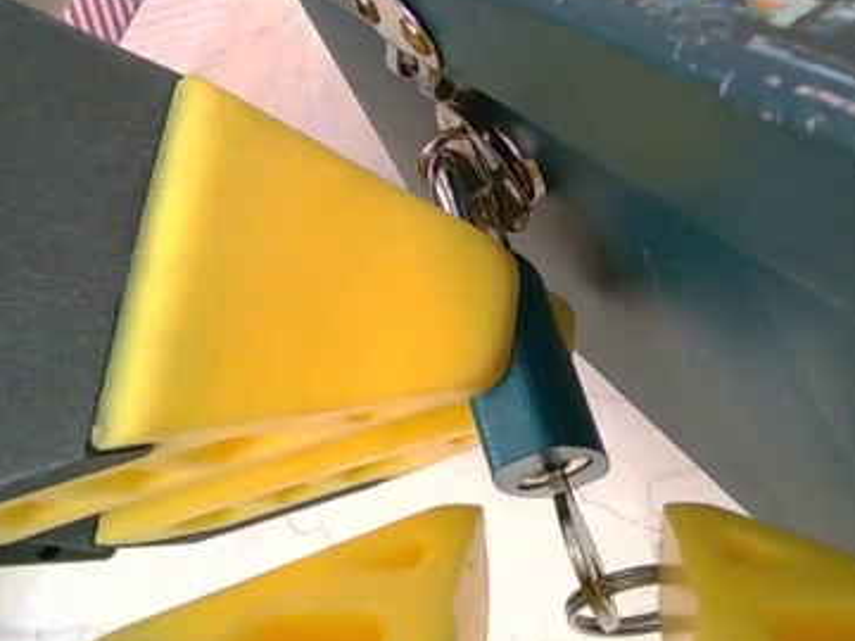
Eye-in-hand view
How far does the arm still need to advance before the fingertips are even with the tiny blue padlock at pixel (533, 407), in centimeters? 1.3 centimeters
